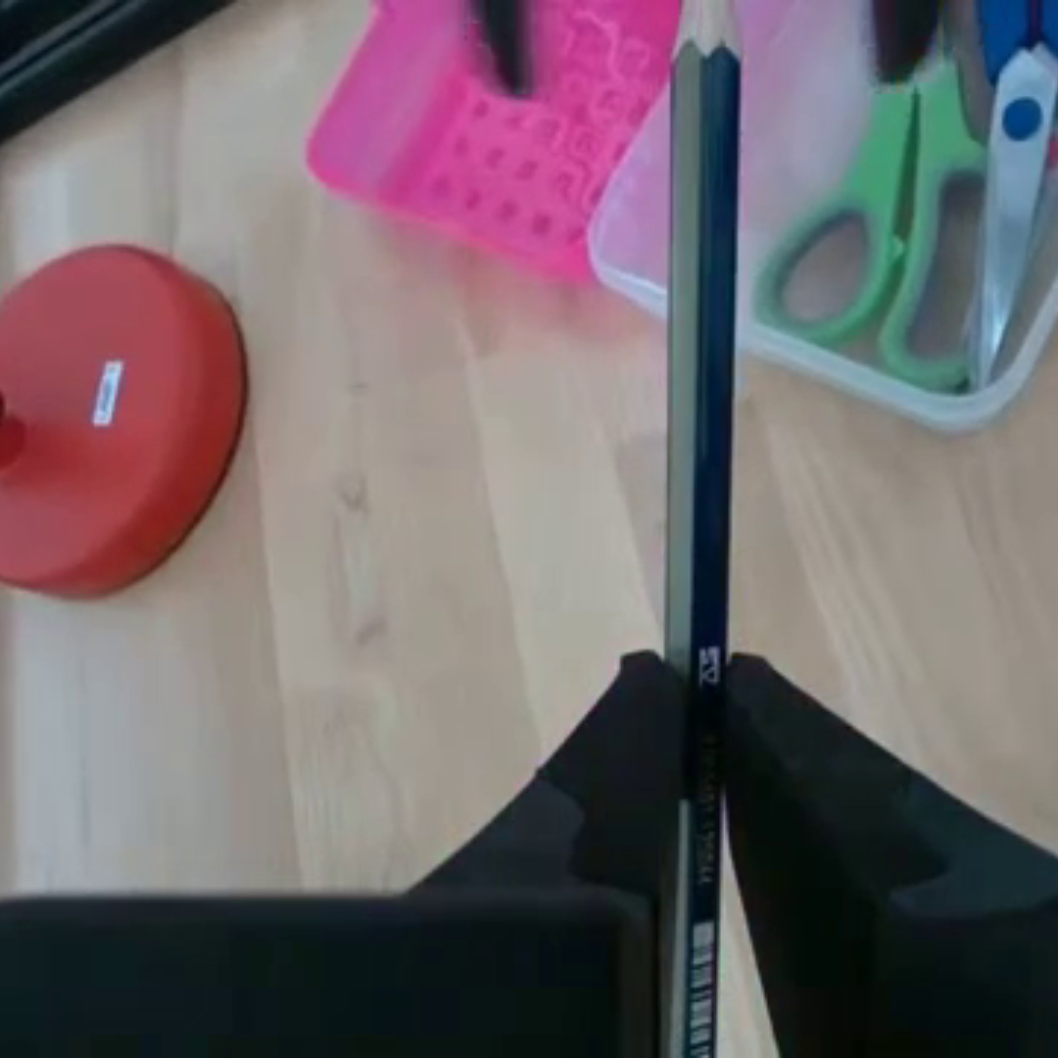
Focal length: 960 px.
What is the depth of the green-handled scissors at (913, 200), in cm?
28.8
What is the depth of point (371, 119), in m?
0.351
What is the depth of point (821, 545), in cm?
27.4
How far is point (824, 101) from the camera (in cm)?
29.9
